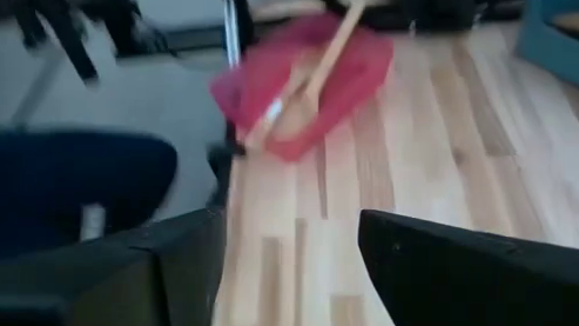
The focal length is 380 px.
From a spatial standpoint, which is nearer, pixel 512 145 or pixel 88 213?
pixel 512 145

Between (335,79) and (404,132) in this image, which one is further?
(335,79)

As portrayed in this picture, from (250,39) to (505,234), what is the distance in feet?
1.721

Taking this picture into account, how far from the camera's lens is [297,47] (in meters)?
0.692

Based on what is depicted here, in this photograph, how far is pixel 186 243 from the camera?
73 mm

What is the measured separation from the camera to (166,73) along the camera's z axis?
202.6 centimetres

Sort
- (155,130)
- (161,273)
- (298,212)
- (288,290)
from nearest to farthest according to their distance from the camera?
(161,273)
(288,290)
(298,212)
(155,130)

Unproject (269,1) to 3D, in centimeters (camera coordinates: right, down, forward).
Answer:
(-4.4, -34.3, 80.2)

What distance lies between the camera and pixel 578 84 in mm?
585

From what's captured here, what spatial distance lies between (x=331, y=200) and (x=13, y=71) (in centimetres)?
253.8

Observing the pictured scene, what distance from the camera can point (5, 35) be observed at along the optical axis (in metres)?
2.464

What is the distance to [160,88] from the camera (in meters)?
1.963

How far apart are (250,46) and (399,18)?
281 millimetres

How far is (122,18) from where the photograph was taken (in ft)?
2.283

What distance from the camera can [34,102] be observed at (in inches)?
79.98

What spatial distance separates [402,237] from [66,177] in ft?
2.269

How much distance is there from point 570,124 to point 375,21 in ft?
1.144

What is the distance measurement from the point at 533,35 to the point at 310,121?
0.365 meters

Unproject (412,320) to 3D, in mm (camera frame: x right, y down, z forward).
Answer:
(27, 35, 88)

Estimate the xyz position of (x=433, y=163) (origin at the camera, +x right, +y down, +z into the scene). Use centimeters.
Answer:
(20.1, 0.0, 54.7)

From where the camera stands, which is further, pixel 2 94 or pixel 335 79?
pixel 2 94

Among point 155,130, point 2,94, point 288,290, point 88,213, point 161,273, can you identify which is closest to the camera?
point 161,273

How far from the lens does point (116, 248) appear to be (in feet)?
0.202
